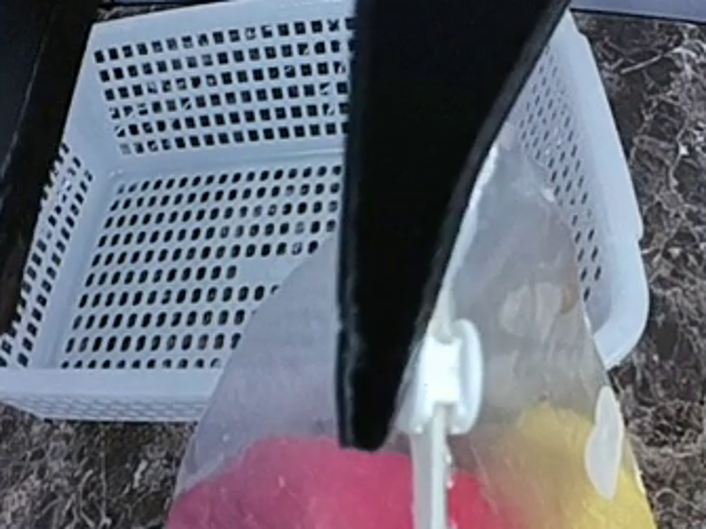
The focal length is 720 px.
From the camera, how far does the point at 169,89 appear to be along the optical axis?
0.459 meters

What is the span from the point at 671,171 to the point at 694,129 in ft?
0.161

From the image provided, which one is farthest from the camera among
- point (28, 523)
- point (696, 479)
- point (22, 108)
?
point (28, 523)

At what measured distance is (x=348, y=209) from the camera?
6.2 cm

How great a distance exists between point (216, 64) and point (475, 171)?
41.4 cm

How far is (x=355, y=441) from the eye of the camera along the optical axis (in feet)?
0.254

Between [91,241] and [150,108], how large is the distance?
9.6 centimetres

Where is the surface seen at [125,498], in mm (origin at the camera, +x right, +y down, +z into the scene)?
(-118, 119, 346)

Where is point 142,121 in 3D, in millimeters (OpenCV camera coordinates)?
(-144, -96, 471)

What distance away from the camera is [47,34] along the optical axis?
100 mm

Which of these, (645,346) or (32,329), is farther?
(32,329)

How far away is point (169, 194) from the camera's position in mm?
472

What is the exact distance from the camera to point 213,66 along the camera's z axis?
1.456 ft

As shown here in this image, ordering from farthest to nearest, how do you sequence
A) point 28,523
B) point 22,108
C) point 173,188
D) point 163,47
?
1. point 173,188
2. point 163,47
3. point 28,523
4. point 22,108

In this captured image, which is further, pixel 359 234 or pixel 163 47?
pixel 163 47

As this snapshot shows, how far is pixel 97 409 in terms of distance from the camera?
1.093 ft

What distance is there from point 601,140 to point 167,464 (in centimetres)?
26.5

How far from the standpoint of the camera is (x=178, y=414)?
342 millimetres

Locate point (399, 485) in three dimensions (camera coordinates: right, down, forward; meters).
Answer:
(0.009, 0.044, 0.140)

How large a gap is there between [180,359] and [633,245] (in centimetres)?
24.4

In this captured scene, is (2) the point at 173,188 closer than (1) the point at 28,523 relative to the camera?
No

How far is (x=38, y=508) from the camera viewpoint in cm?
34.8
